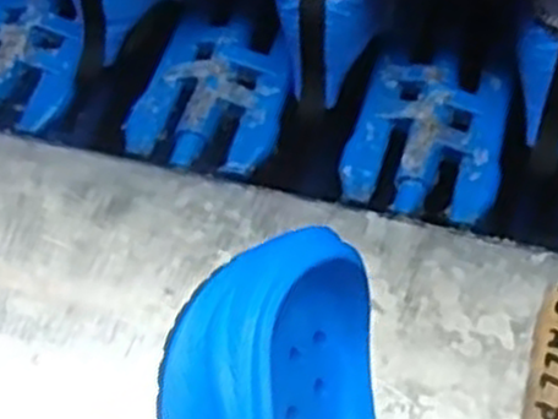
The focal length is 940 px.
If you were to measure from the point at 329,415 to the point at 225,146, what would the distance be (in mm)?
300

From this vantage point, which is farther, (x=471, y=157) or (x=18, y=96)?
(x=18, y=96)

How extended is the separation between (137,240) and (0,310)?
0.266 ft

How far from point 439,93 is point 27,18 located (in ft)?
0.965

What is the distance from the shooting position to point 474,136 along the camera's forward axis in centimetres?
59.4

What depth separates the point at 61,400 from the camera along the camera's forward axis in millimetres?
496

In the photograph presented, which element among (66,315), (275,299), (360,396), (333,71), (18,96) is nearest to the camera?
(275,299)

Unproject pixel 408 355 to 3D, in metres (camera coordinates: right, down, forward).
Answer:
(0.066, 0.075, 0.485)

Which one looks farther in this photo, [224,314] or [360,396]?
[360,396]

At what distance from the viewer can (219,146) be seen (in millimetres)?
603

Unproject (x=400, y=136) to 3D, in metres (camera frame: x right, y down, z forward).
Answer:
(0.078, -0.046, 0.595)

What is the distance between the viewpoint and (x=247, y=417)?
0.281 metres

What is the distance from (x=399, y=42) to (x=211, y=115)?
0.137 m

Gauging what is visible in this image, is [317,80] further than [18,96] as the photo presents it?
No

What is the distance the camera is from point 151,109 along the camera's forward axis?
0.630 m

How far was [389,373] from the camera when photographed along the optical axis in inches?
18.91

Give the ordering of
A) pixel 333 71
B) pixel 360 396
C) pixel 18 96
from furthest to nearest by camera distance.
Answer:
1. pixel 18 96
2. pixel 333 71
3. pixel 360 396

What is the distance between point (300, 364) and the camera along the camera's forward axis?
320mm

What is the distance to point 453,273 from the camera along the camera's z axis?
1.659ft

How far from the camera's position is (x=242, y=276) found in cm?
30.4

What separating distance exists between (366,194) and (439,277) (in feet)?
0.300

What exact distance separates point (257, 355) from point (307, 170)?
0.320 m

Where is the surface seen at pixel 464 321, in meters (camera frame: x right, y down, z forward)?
(0.097, 0.058, 0.490)
